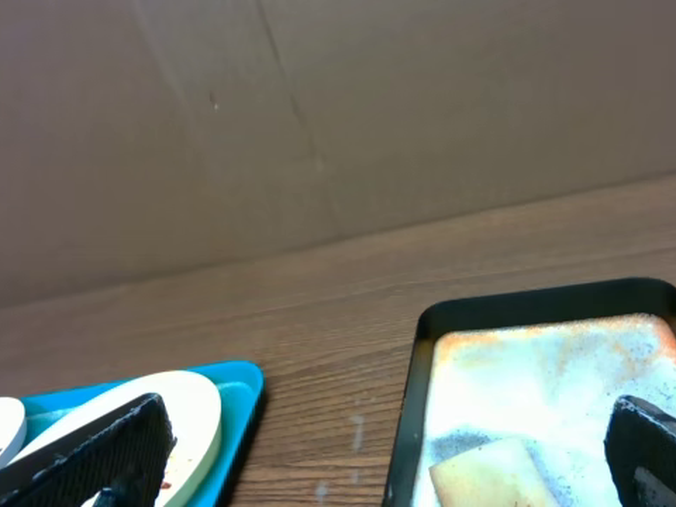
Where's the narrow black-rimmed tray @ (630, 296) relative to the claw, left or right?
Right

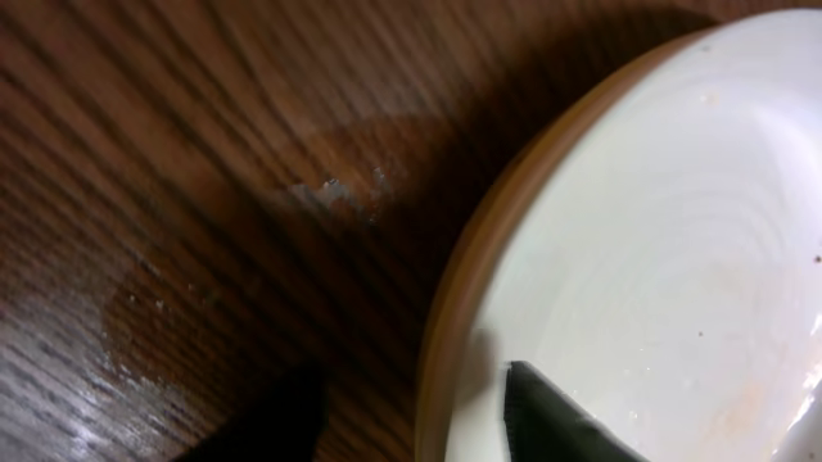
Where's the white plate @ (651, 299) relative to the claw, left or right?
Right

